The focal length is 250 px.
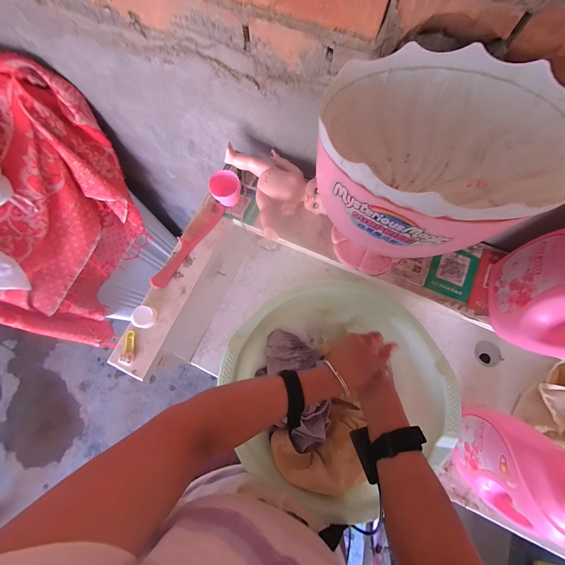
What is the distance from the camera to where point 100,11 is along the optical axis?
40.2cm

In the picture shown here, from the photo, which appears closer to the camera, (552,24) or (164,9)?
(552,24)

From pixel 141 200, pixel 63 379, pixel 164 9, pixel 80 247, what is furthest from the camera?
pixel 63 379

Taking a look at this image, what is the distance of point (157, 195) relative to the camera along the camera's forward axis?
3.457 feet

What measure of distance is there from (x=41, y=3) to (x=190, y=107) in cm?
28.6

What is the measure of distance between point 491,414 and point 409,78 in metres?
0.626

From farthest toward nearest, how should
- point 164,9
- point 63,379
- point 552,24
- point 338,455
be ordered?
point 63,379 → point 338,455 → point 164,9 → point 552,24

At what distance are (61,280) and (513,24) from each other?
3.507ft

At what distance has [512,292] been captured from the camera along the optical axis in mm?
394

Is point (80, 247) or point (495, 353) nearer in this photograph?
point (495, 353)

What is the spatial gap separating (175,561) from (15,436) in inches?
76.50

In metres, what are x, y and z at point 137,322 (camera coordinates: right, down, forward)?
(-0.260, 0.071, 0.439)

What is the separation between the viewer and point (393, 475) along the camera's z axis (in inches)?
12.52

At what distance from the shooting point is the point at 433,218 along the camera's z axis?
0.760 feet

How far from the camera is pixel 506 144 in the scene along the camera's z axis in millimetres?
276

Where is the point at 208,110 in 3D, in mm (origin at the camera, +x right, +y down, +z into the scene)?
(-143, -335, 477)

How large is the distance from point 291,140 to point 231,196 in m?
0.154

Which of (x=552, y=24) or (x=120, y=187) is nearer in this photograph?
(x=552, y=24)

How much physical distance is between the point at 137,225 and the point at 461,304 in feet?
3.356

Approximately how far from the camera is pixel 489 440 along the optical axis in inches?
18.49

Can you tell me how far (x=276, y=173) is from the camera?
0.458 meters

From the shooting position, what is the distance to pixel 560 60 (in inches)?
9.46

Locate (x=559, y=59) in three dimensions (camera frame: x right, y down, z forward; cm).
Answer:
(27.1, -21.8, 24.0)
